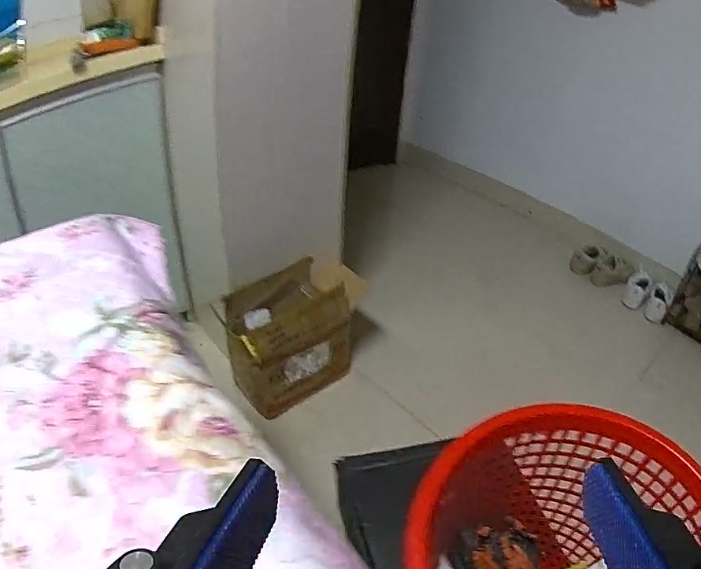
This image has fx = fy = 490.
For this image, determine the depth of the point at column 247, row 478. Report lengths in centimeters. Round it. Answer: 10cm
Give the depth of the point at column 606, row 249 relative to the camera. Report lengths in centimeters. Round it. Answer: 174cm
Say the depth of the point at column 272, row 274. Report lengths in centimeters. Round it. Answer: 113cm
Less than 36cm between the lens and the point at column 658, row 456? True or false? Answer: True
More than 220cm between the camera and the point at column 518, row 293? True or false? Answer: False
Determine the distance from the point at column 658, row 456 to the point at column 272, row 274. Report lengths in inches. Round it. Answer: 38in
